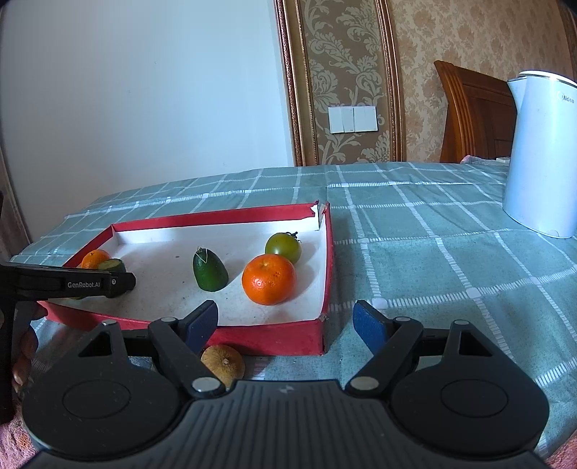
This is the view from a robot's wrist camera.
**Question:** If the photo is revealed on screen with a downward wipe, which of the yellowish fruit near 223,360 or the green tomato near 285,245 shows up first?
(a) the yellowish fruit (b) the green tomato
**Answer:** b

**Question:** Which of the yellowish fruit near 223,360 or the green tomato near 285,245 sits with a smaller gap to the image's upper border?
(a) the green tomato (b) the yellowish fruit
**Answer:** a

